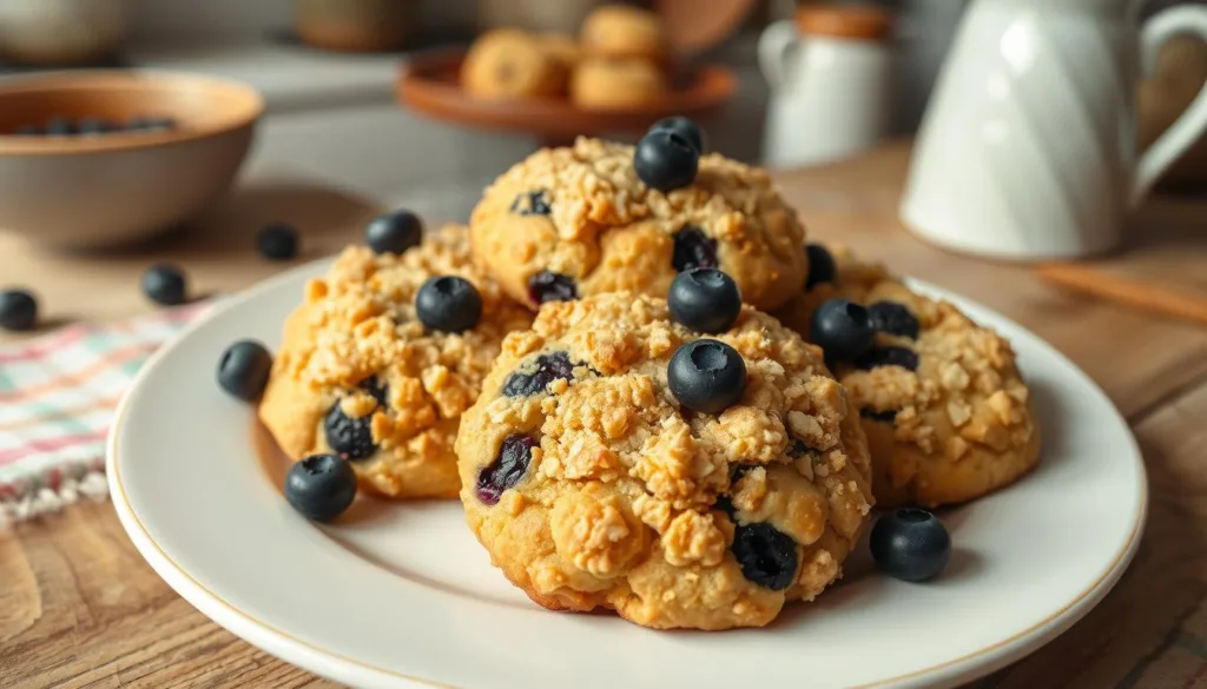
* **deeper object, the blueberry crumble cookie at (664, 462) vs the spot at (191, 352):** the spot at (191, 352)
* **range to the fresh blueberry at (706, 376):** 290mm
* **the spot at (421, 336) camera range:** 346mm
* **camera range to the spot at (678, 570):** 281mm
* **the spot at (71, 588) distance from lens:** 316mm
